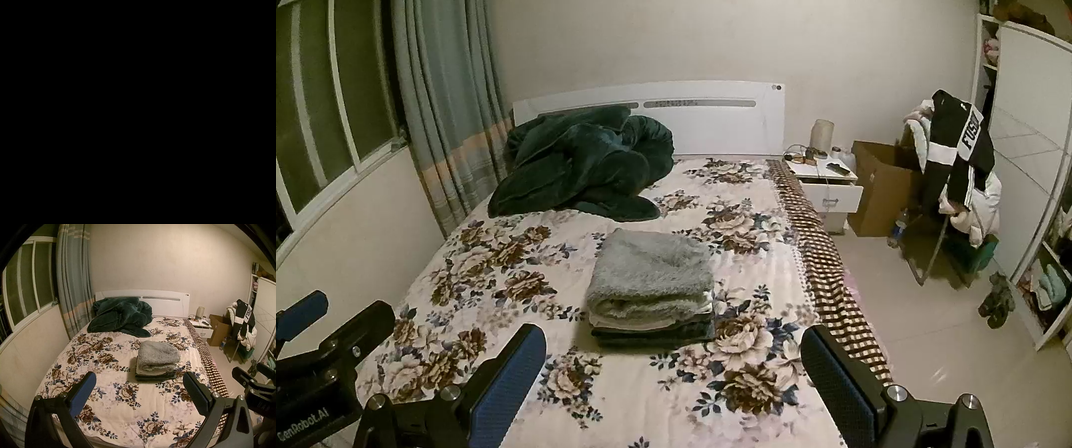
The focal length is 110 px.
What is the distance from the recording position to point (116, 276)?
1811 millimetres

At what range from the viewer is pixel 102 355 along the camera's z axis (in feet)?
3.285

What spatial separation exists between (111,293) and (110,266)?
0.603 metres

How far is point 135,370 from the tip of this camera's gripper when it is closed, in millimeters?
754

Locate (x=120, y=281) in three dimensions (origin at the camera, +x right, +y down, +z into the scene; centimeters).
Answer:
(-35.4, -119.4, 187.1)

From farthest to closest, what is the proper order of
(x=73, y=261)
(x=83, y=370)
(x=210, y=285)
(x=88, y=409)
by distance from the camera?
(x=210, y=285) > (x=73, y=261) > (x=83, y=370) > (x=88, y=409)

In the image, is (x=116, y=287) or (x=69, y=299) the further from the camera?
(x=116, y=287)

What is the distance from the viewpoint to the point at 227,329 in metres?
1.645

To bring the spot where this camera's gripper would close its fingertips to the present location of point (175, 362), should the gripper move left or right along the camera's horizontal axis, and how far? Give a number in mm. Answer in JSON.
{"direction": "right", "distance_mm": 249}

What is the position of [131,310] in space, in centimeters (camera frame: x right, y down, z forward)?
(-9.0, -45.2, 150.2)

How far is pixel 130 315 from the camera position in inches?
59.04

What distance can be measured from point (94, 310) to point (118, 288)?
0.725 meters

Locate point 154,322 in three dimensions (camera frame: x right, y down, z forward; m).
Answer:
(0.294, -0.324, 1.815)

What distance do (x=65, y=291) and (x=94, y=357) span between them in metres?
1.200

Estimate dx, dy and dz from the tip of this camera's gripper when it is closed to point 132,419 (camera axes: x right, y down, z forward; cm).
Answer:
(-3.4, 44.3, 38.6)

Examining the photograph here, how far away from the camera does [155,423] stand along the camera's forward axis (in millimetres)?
493

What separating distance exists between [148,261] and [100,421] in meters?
2.307

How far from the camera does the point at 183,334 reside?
55.91 inches

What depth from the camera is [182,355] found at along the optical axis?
1005mm

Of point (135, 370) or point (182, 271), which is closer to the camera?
point (135, 370)

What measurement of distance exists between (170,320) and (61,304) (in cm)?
193.7

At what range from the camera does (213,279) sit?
1.539m

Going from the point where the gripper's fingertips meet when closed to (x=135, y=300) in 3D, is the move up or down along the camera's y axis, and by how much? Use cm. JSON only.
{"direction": "up", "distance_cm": 72.6}

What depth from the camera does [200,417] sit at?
0.480 m

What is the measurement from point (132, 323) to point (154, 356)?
91.4 centimetres

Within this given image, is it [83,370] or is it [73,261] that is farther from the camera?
[73,261]

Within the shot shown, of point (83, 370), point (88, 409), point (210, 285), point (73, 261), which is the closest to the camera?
point (88, 409)
